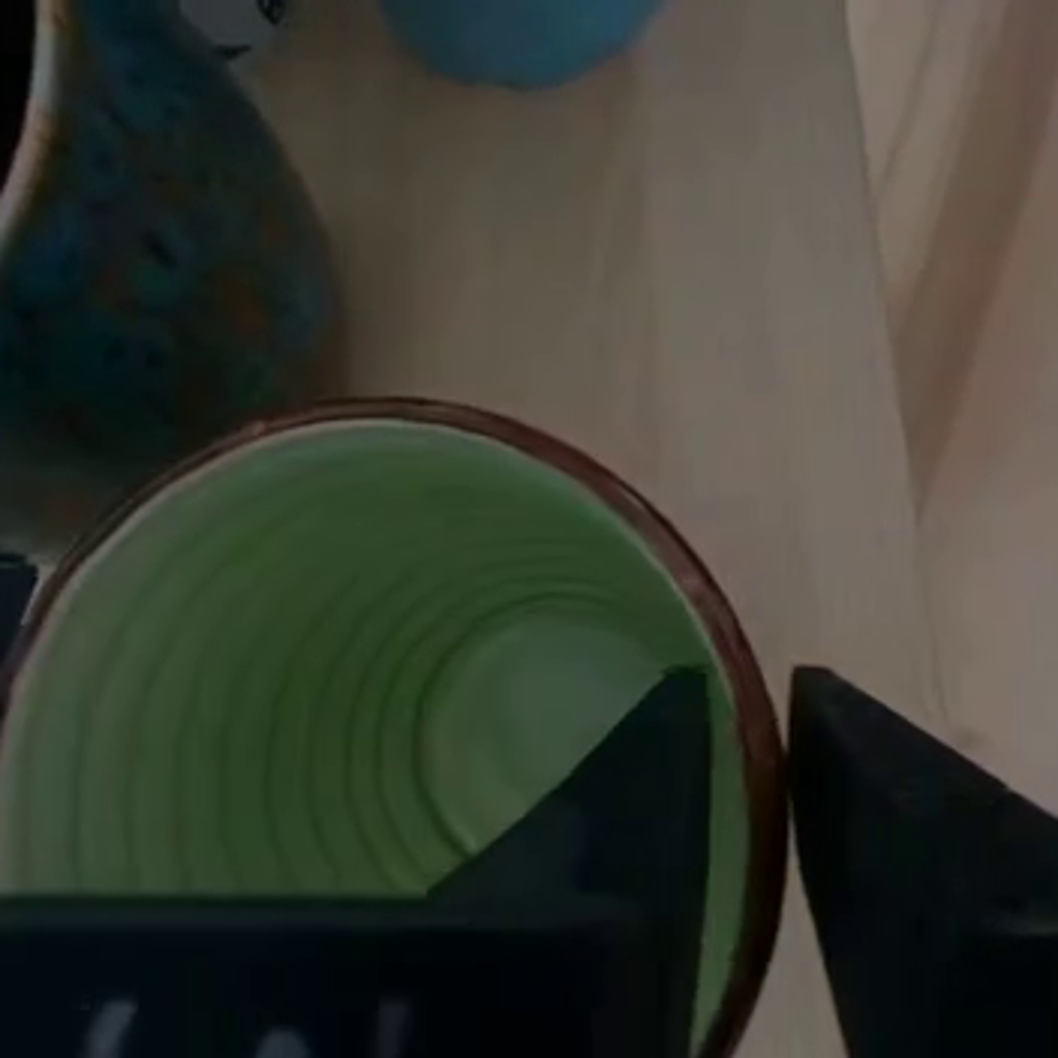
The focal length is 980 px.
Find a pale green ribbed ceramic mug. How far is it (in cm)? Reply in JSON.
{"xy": [344, 641], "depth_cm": 14.0}
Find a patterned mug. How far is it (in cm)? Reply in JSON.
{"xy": [22, 299], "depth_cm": 10.3}
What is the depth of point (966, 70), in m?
0.355
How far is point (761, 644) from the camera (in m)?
0.195
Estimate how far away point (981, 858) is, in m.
0.064
